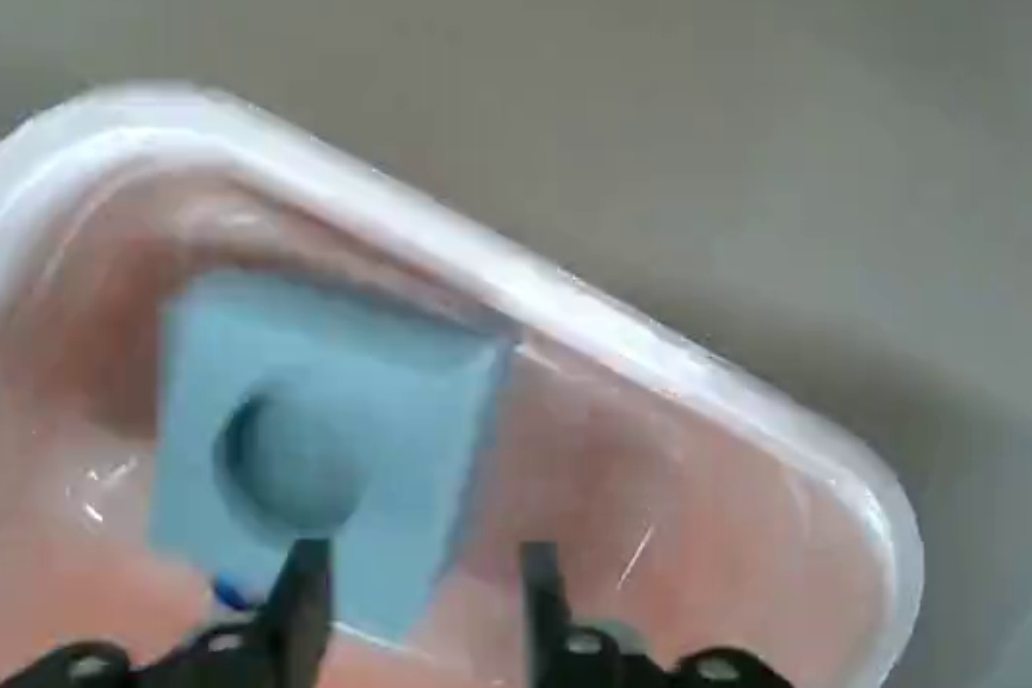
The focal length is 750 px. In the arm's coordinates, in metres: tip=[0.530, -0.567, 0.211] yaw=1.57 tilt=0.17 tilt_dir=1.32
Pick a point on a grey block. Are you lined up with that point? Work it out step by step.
Grey block: at (321, 442)
Going straight down, the gripper lands at: (398, 430)
Gap right in the image ≈ -0.027 m
Gap up in the image ≈ -0.007 m
Image right, in the arm's axes = (cos(yaw), sin(yaw)) = (cos(1.57), sin(1.57)) = (0.001, 1.000)
Image up, in the arm's axes = (-sin(yaw), cos(yaw)) = (-1.000, 0.001)
Move = gap right × image right + gap up × image up = -0.027 × (0.001, 1.000) + (-0.007) × (-1.000, 0.001) = (0.007, -0.027) m
New position = tip + move = (0.530, -0.567) + (0.007, -0.027) = (0.537, -0.594) m
Distance to move = √(0.007² + (-0.027)²) = 0.028 m
Lined up (within 0.02 m)? 0.028 ≥ 0.02, so no
